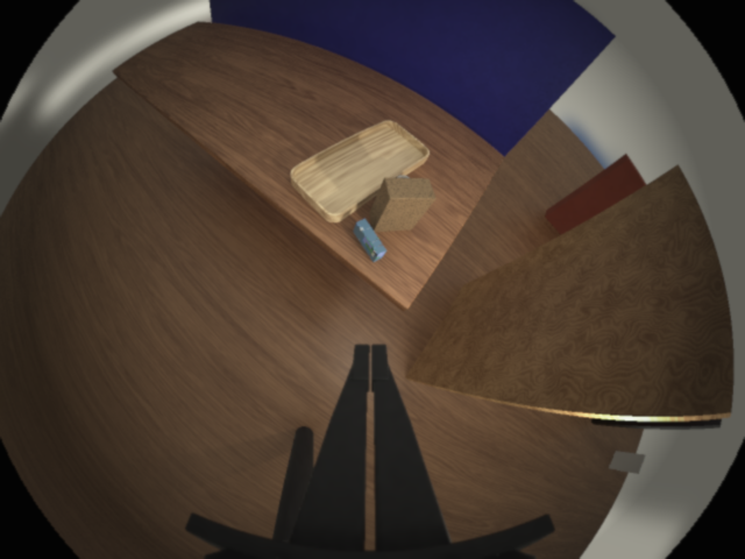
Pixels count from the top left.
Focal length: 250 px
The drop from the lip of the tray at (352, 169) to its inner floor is 0.9 in.
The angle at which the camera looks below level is 70 degrees.
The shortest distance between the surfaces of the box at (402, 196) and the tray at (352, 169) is 0.9 in.
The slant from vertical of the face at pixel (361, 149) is 90 degrees.
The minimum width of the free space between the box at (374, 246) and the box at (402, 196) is 0.6 in.
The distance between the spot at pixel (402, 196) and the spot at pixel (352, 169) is 7.7 in.
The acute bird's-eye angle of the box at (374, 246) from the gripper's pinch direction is 57 degrees.
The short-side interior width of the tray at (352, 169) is 5.5 in.
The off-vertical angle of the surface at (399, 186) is 90 degrees.
